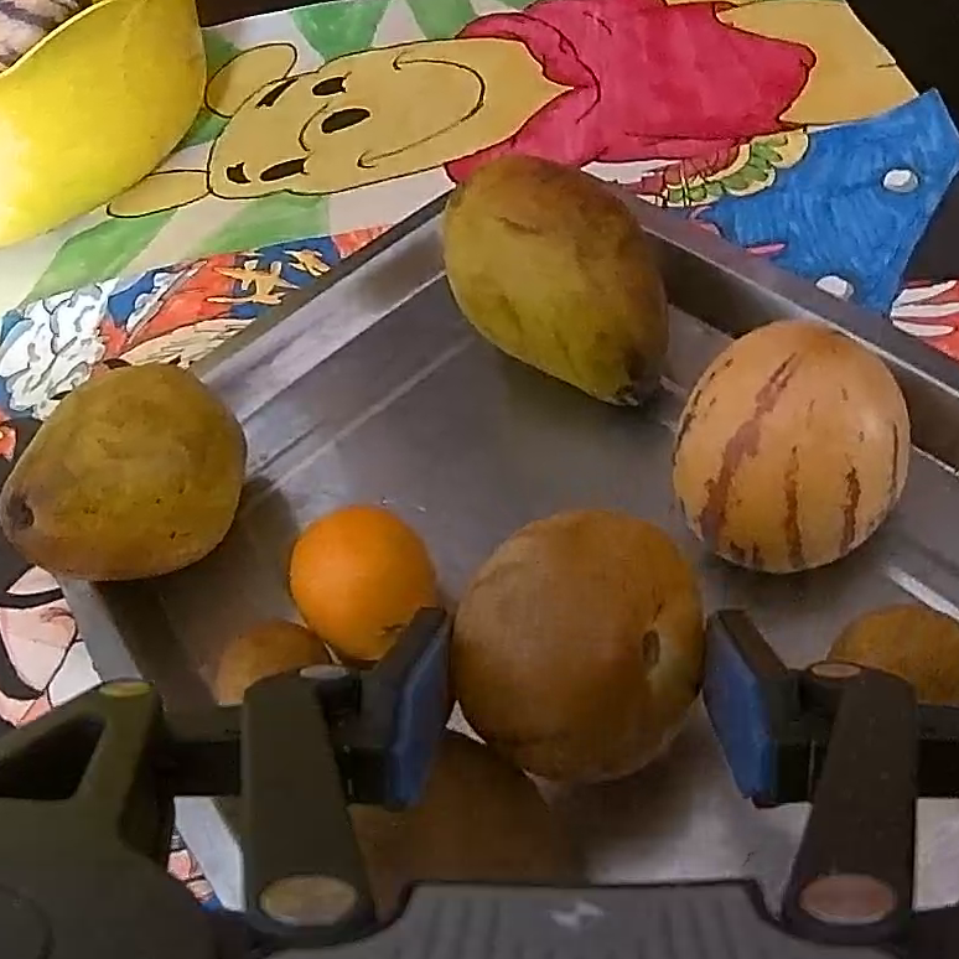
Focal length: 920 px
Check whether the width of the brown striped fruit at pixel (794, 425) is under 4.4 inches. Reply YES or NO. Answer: YES
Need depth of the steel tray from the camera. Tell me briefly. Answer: 10.4 inches, roughly.
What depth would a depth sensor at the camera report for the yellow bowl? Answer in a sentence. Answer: I'd say 12.7 inches.
